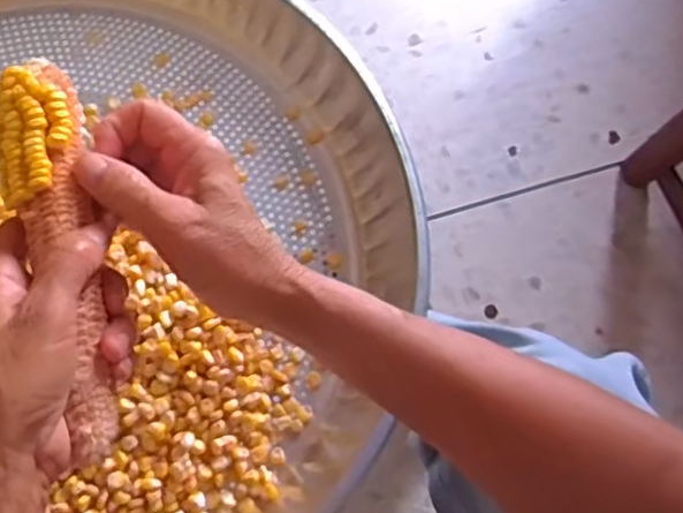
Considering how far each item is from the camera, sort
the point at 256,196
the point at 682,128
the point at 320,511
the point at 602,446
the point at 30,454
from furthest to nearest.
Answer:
the point at 682,128
the point at 256,196
the point at 320,511
the point at 602,446
the point at 30,454

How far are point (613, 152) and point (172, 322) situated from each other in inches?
31.04

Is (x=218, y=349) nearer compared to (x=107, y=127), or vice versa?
(x=107, y=127)

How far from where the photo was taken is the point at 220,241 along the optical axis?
1.060 ft

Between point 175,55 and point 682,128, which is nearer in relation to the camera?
point 175,55

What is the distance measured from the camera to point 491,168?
3.300ft

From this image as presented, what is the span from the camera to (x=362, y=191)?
518mm

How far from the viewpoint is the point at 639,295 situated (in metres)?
0.967

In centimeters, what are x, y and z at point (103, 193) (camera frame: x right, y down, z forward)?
(-11.5, -3.0, 31.7)

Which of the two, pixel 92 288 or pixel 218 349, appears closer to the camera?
pixel 92 288

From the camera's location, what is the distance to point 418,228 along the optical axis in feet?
1.570

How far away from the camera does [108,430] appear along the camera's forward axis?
0.305 metres

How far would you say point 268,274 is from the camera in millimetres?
335

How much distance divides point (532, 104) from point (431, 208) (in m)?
0.250

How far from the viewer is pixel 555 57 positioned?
1092 millimetres

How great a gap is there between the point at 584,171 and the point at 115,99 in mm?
714

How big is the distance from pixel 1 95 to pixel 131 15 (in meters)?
0.266

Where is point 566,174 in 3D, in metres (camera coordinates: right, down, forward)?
(0.291, -0.116, 1.023)

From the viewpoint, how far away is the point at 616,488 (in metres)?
0.335

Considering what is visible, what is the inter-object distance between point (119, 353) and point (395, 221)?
0.242m

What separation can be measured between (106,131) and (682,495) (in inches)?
11.83

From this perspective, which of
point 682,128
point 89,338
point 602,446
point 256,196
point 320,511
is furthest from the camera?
point 682,128

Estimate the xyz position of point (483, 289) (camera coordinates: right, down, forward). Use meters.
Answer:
(0.166, 0.038, 0.935)
